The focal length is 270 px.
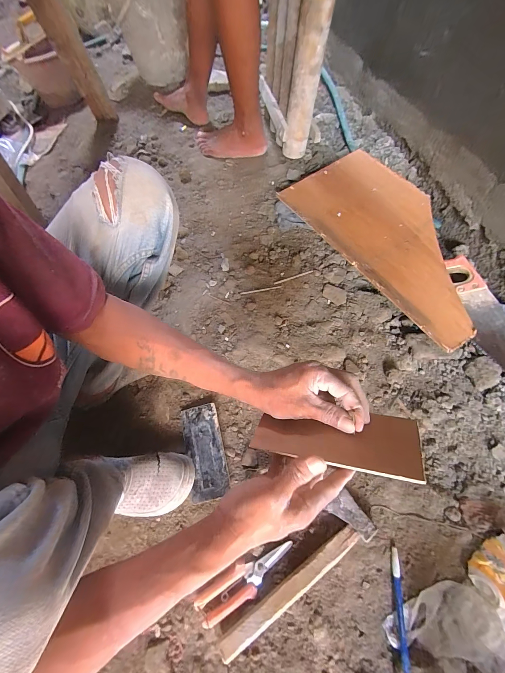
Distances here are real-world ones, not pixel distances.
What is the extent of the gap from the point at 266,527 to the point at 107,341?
10.42 inches

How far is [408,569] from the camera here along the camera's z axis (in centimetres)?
44.7

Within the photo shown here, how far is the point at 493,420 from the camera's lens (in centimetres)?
54.5

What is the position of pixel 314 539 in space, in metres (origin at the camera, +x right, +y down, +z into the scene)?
(0.110, 0.360, 0.477)

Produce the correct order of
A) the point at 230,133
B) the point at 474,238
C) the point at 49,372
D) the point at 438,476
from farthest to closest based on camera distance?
the point at 230,133 → the point at 474,238 → the point at 438,476 → the point at 49,372

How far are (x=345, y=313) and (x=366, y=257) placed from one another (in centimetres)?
15.2

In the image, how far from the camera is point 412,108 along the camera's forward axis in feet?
2.515

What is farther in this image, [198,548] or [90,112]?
[90,112]

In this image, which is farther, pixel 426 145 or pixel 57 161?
pixel 57 161

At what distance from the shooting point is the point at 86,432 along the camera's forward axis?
1.812 ft

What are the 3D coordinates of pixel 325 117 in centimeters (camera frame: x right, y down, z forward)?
(27.6, -82.9, 102.0)

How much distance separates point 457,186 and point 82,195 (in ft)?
2.674

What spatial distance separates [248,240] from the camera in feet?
2.558

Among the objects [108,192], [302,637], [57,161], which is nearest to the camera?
[108,192]

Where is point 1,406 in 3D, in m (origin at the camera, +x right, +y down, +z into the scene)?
(-0.176, 0.049, 0.189)

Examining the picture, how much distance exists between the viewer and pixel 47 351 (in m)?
0.239

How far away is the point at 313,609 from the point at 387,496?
21.6 centimetres

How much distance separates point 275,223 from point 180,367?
0.607 meters

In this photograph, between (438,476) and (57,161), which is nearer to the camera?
(438,476)

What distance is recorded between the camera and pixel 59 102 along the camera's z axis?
119.1 centimetres

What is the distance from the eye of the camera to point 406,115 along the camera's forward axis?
0.782 metres

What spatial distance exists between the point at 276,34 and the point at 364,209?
0.679 metres

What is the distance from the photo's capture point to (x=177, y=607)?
0.448 meters
